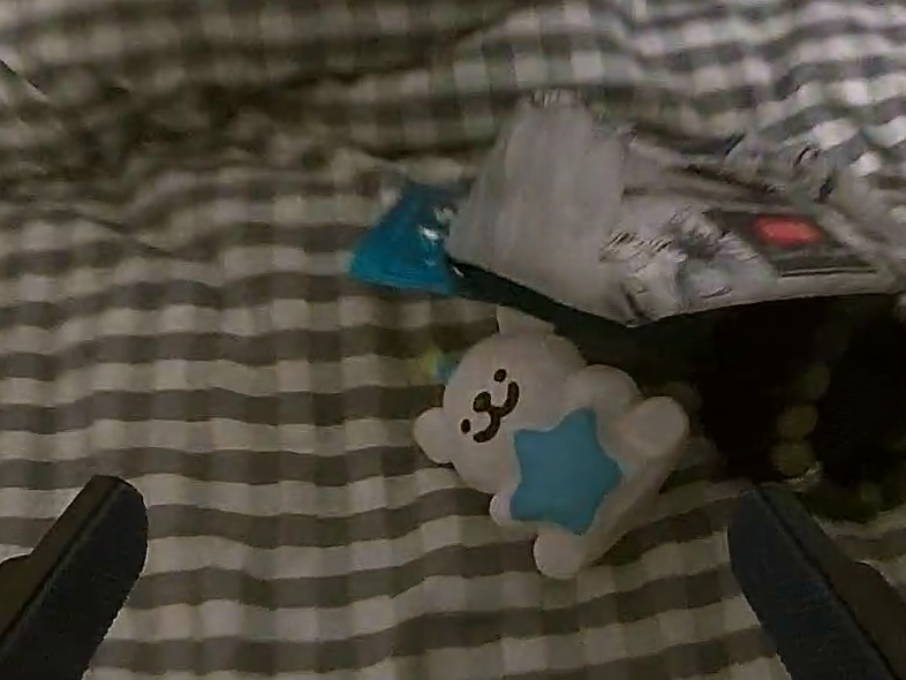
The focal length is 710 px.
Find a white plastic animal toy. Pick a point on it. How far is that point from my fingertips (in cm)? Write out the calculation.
Where the fingertips would meet: pixel (450, 456), depth ~ 13.1 cm
White plastic animal toy: pixel (567, 447), depth ~ 13.2 cm
Ahead = object depth - fingertip depth = 13.2 - 13.1 = 0.1 cm
Right of the fingertips ~ 2.3 cm
Down from the fingertips ~ -0.1 cm
Distance = sqrt(ahead**2 + right**2 + down**2) = sqrt(0.1**2 + 2.3**2 + (-0.1)**2) = 2.3 cm
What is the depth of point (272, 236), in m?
0.19
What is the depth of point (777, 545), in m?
0.09
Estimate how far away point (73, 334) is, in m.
0.17
